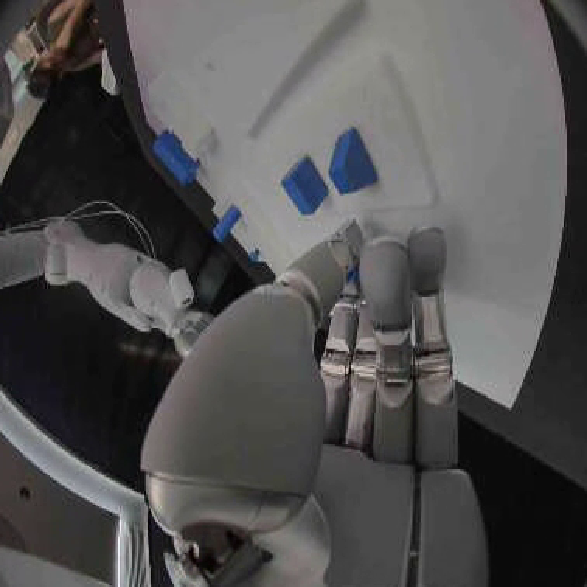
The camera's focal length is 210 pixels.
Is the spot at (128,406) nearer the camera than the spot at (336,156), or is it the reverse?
the spot at (336,156)
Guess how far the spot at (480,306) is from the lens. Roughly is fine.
0.09 m
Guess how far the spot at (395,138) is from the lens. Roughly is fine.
0.07 m
